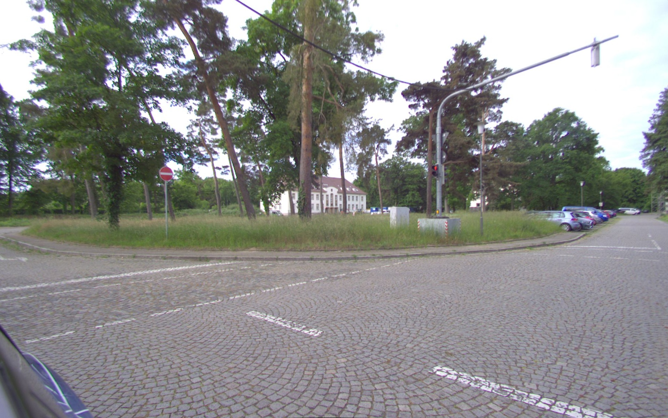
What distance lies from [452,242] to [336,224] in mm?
4946

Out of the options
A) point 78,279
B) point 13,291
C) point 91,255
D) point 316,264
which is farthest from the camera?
point 91,255

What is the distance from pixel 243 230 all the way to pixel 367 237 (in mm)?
5073

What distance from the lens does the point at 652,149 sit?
229 ft

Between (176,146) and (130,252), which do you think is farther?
(176,146)

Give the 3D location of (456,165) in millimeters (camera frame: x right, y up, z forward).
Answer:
(12192, 3884, 33183)

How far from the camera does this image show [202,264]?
424 inches

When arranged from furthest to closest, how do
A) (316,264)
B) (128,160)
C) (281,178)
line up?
(281,178) → (128,160) → (316,264)

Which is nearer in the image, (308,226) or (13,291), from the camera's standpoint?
(13,291)

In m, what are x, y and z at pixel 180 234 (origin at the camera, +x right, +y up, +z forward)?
(-6.11, -1.08, 14.29)

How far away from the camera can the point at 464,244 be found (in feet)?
48.1

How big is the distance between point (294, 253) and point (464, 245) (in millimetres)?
7224

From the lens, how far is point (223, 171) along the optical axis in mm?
60886

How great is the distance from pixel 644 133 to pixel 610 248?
7712cm

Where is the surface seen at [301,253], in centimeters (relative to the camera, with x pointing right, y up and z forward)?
(-102, -164, 1281)

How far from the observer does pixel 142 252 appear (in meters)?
13.5

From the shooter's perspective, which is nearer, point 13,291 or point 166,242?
point 13,291

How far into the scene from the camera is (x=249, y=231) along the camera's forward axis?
1409cm

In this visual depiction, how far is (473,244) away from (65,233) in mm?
21606

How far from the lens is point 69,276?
8.74 meters

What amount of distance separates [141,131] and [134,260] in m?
5.85

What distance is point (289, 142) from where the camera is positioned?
21528 mm

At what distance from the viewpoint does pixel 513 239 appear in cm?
1661
